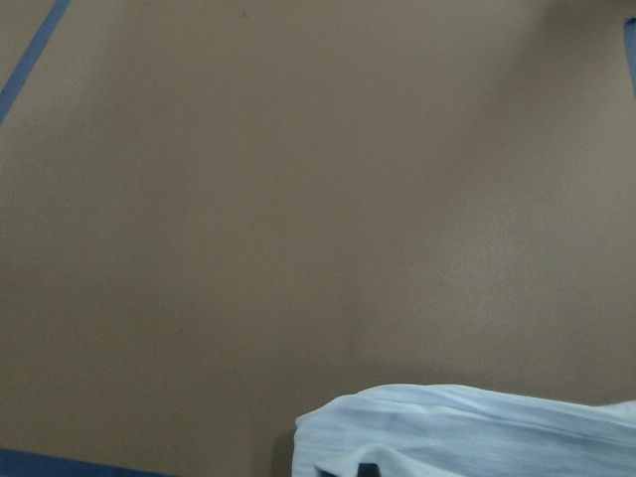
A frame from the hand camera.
- the spot at pixel (333, 168) camera range (cm): 26.9
- true distance the spot at pixel (573, 233) to the spot at pixel (278, 429) (cm): 19.5
- d(the spot at pixel (333, 168), the spot at pixel (249, 400)) (cm): 13.5
